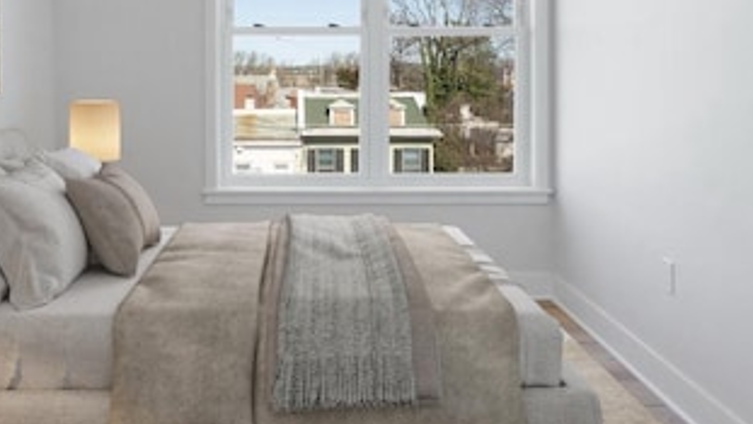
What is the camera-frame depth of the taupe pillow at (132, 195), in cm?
343.2
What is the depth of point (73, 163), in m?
3.538
